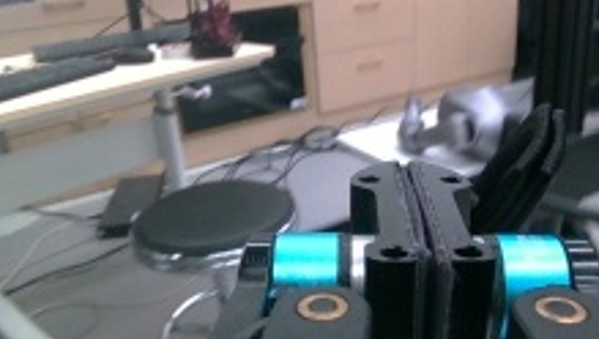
point [304, 56] vs point [181, 293] nearer: Point [181, 293]
point [304, 168] vs point [168, 34] nearer: Point [168, 34]
point [231, 58] vs point [258, 214] nearer: Point [258, 214]
Distance (point [258, 214], point [304, 56]): 1.67 m
point [242, 184] depth: 1.26 m
point [168, 34] distance from point [242, 184]: 0.57 m
d(point [304, 168], point [181, 293]): 0.93 m
